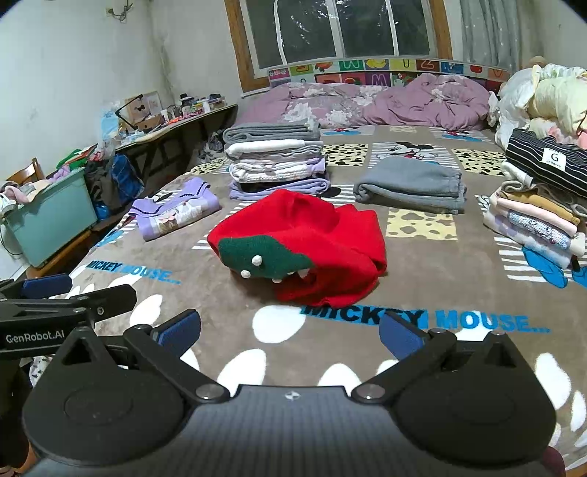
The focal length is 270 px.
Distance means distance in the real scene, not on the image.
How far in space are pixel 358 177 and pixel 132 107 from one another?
172.9 centimetres

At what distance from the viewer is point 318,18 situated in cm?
132.3

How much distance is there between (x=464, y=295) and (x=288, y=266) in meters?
0.251

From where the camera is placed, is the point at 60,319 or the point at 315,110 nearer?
the point at 60,319

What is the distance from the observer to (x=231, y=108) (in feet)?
6.221

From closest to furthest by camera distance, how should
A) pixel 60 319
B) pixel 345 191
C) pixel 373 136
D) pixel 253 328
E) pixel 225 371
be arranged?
pixel 60 319, pixel 225 371, pixel 253 328, pixel 345 191, pixel 373 136

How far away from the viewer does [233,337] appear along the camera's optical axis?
0.340 meters

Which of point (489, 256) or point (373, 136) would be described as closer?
point (489, 256)

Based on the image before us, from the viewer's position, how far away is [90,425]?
0.116 ft

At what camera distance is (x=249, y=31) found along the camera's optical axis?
151.7 centimetres

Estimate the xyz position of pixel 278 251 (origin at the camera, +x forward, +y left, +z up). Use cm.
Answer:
(31.4, 1.3, -0.5)

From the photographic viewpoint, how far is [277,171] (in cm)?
66.9

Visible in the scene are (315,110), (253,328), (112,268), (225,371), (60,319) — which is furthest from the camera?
(315,110)

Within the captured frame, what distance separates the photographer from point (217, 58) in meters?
1.684

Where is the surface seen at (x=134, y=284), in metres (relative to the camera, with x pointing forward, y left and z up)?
(0.465, 0.301, -0.073)

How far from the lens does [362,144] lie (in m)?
1.015

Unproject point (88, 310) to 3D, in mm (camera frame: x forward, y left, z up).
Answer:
(115, 108, -34)

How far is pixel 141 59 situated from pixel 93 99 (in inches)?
23.25

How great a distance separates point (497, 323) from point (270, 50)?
2015 millimetres

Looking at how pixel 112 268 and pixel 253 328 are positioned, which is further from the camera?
pixel 112 268

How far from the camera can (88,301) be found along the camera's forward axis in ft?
0.395

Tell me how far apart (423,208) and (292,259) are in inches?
13.88

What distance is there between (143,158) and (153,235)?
1008 mm
